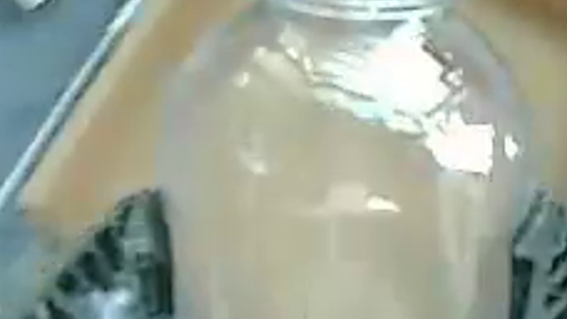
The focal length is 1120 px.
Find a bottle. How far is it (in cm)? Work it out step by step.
Position in the image: (344, 178)
Opposite edges: (172, 233), (511, 243)
Size in the image = √((511 - 172)² + (243 - 233)²) = 339 px
Real size ≈ 3.5 cm
Distance from the camera = focal length × real size / size in the image = 1120 × 3.5 / 339 = 11.6 cm
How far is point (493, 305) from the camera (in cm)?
11.5
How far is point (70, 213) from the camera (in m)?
0.322
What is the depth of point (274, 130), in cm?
11.0
